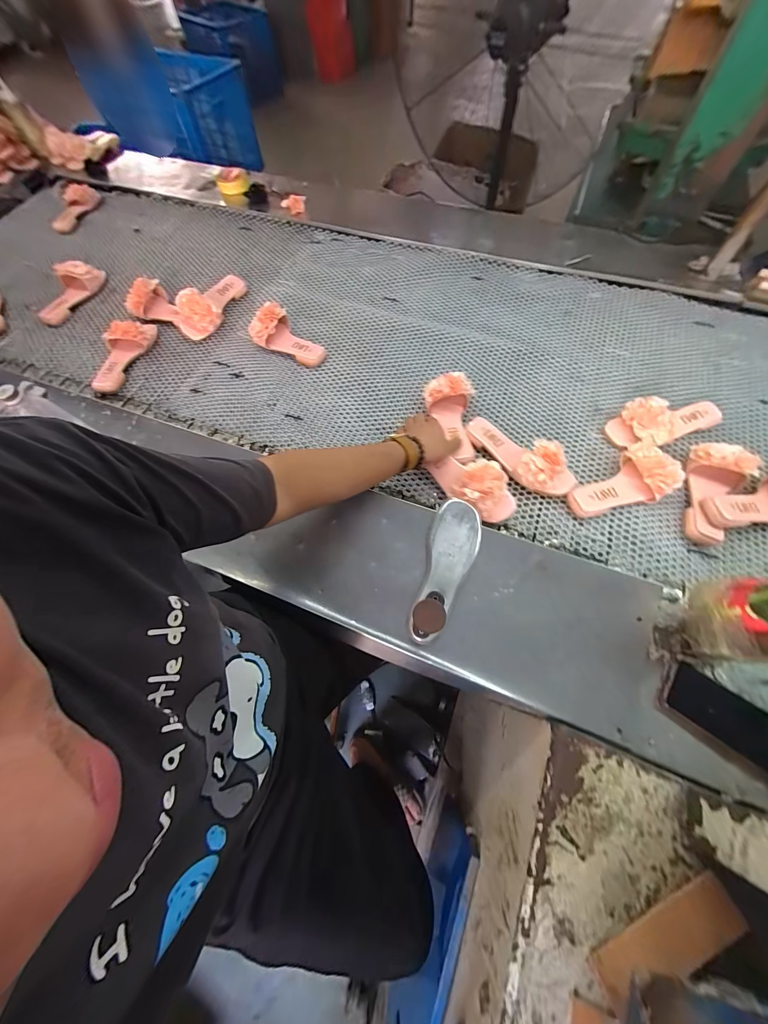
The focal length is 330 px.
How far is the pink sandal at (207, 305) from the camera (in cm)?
88.9
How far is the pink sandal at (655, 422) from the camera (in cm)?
67.9
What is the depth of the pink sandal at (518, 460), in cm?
65.7
